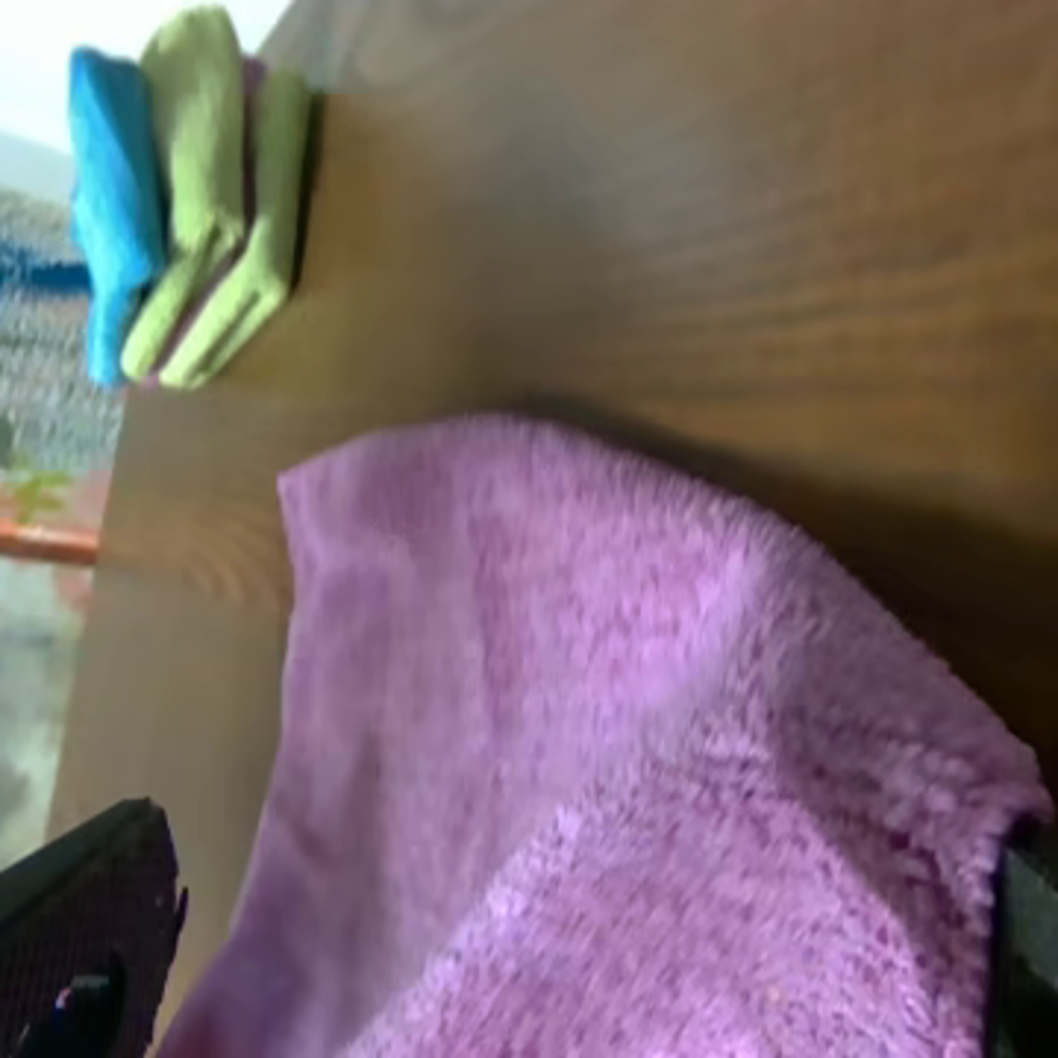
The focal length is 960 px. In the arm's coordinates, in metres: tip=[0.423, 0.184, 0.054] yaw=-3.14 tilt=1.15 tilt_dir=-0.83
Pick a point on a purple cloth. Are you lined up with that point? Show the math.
Purple cloth: at (797, 806)
Going straight down, the gripper lands at: (790, 869)
Gap right in the picture ≈ 0.002 m
Gap up in the picture ≈ 0.007 m
Picture right, in the arm's axes = (cos(yaw), sin(yaw)) = (cos(-3.14), sin(-3.14)) = (-1.000, -0.002)
Picture up, in the arm's axes = (-sin(yaw), cos(yaw)) = (0.002, -1.000)
Move = gap right · picture right + gap up · picture up = 0.002 · (-1.000, -0.002) + 0.007 · (0.002, -1.000) = (-0.002, -0.007) m
New position = tip + move = (0.423, 0.184) + (-0.002, -0.007) = (0.421, 0.177) m
Length of the move = √((-0.002)² + (-0.007)²) = 0.007 m
Lined up (within 0.02 m)? 0.007 < 0.02, so yes
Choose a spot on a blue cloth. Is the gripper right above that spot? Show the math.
Blue cloth: at (119, 221)
Going straight down, the gripper lands at: (790, 869)
Gap right in the picture ≈ -0.346 m
Gap up in the picture ≈ 0.275 m
Picture right, in the arm's axes = (cos(yaw), sin(yaw)) = (cos(-3.14), sin(-3.14)) = (-1.000, -0.002)
Picture up, in the arm's axes = (-sin(yaw), cos(yaw)) = (0.002, -1.000)
Move = gap right · picture right + gap up · picture up = -0.346 · (-1.000, -0.002) + 0.275 · (0.002, -1.000) = (0.347, -0.274) m
New position = tip + move = (0.423, 0.184) + (0.347, -0.274) = (0.770, -0.090) m
Length of the move = √(0.347² + (-0.274)²) = 0.442 m
Lined up (within 0.02 m)? 0.442 ≥ 0.02, so no
